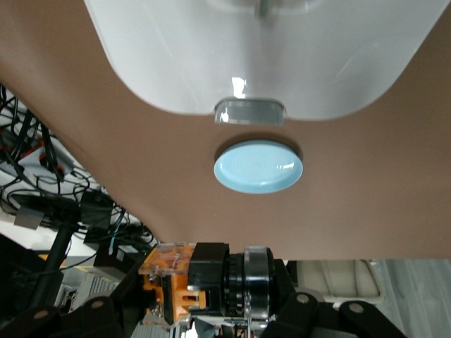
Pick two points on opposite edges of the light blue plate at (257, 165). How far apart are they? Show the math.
Real size ≈ 18.5 cm
Opposite edges: (214, 166), (302, 166)
Apparent size = 302 - 214 = 88 px
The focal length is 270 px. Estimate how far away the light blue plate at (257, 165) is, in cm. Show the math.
Distance from the camera = focal length × real size / apparent size = 270 × 18.5 / 88 = 56.8 cm
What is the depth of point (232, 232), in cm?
93.7
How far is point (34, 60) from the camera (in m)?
0.399
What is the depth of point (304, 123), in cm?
48.3
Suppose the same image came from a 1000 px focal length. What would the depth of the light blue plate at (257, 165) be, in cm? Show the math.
Distance from the camera = focal length × real size / apparent size = 1000 × 18.5 / 88 = 210.2 cm
